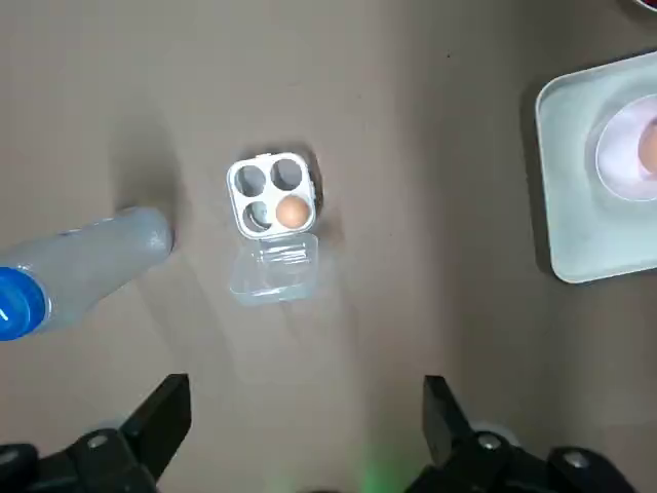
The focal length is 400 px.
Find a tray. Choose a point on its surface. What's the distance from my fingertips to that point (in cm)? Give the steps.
Where the fingertips would meet: at (309, 381), depth ~ 15.6 cm
Tray: at (603, 235), depth ~ 52.2 cm
Forward = object depth - fingertip depth = 52.2 - 15.6 = 36.6 cm
Right of the fingertips ~ 36.9 cm
Down from the fingertips ~ -7.2 cm
Straight-line distance = sqrt(forward**2 + right**2 + down**2) = sqrt(36.6**2 + 36.9**2 + (-7.2)**2) = 52.5 cm
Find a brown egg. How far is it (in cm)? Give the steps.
Pixel: (293, 211)
Opposite edges: (278, 204), (307, 219)
Span in pixels = sqrt((307 - 278)**2 + (219 - 204)**2) = 33 px
Real span ~ 4.0 cm
Distance from the camera = focal length * real span / span in pixels = 400 * 4.0 / 33 = 48.5 cm
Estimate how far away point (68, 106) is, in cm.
51.6
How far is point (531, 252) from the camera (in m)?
0.535
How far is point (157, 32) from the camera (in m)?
0.487
